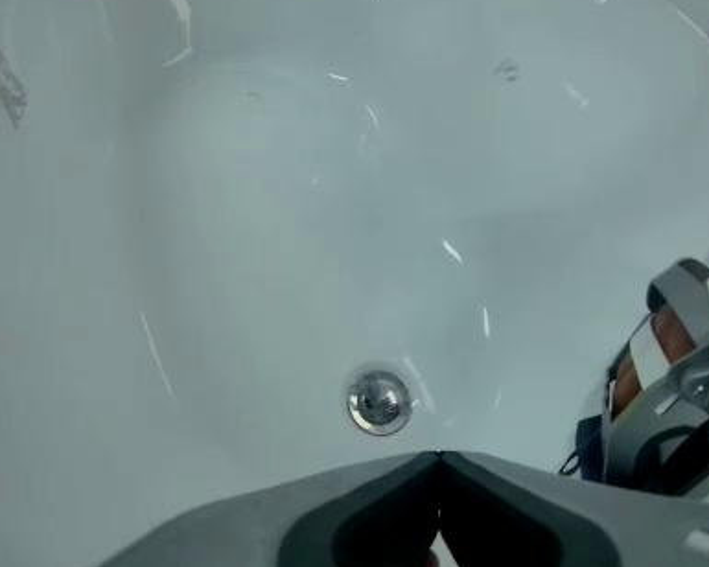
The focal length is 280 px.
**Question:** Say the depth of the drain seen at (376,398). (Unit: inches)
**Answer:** 11.2 inches

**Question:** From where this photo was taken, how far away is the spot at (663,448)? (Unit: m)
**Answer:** 0.085 metres

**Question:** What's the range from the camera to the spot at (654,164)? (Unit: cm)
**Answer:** 18.3 centimetres

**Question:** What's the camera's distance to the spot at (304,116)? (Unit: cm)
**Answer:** 43.3 centimetres

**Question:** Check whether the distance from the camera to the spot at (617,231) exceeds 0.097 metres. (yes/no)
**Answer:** yes

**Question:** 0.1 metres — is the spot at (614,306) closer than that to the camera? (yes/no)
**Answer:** no

